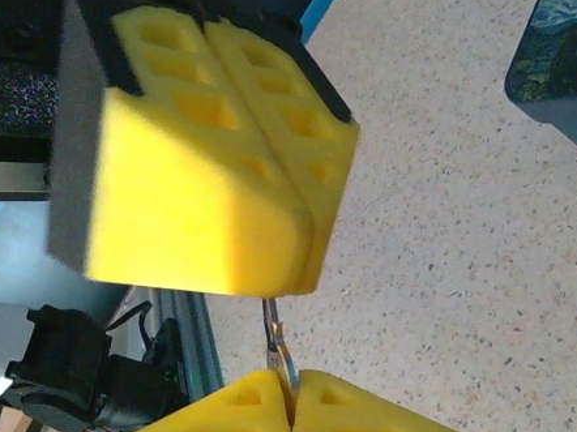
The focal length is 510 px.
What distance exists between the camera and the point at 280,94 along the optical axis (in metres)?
0.10

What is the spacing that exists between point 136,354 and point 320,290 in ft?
1.18

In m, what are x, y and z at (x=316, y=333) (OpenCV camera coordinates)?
(0.019, 0.080, 0.348)

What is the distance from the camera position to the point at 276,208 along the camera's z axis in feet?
0.25

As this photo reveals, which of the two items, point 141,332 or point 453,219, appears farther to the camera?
point 141,332

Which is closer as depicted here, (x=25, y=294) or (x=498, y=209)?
(x=498, y=209)

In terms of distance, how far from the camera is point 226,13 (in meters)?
0.12

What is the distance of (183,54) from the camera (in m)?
0.10

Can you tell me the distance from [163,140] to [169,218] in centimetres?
1.2

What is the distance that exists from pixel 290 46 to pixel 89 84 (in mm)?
54

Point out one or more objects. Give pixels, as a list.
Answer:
- key (277, 342)

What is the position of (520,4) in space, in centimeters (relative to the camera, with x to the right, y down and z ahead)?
(14.4, -13.1, 31.4)

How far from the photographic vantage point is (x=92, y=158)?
8.2 cm

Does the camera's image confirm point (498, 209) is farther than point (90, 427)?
No

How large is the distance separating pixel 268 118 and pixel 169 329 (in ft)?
1.61

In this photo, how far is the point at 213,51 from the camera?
103 millimetres

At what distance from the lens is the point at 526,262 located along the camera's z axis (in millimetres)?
236

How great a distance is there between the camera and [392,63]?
0.41 metres
